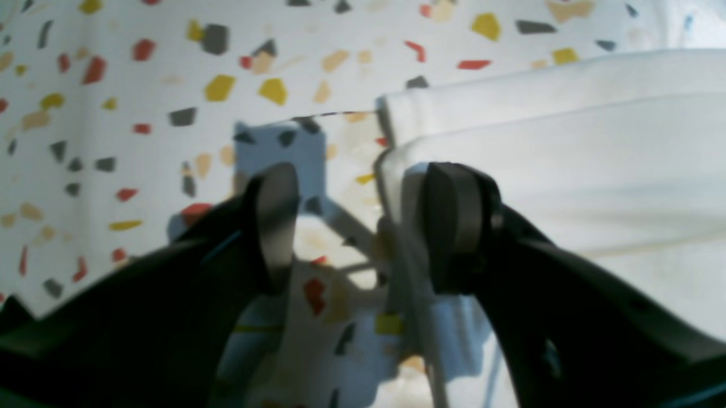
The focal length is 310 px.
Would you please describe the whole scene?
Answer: Two dark gripper fingers reach in from the bottom of the view, close to the edge of a plain white cloth. The cloth lies on a white surface patterned with red, yellow, tan and grey flecks. Bright light casts shadows across the surface.
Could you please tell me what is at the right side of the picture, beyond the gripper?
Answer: It is a piece of plain white fabric.
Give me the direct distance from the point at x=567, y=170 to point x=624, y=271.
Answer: It's about 4.8 cm.
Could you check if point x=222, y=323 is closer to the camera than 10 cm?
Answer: yes
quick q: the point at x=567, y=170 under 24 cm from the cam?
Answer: yes
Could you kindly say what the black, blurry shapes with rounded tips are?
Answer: They appear to be the fingers of the gripper.
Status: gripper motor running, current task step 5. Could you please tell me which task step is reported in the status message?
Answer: Step 5.
